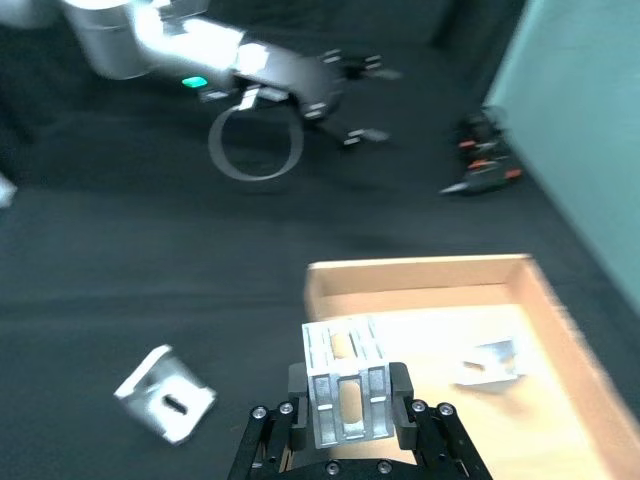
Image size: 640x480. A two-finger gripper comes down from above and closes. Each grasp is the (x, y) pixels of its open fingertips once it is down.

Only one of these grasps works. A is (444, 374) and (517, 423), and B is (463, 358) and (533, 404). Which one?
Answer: B

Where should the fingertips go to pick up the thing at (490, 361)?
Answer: [[476, 365], [521, 395]]

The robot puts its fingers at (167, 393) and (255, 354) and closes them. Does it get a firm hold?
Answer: No

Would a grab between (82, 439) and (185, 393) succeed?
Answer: No

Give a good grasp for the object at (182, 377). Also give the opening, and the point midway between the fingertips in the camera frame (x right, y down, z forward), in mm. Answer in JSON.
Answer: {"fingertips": [[110, 413], [208, 376]], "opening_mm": 63, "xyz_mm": [-105, 102, 260]}

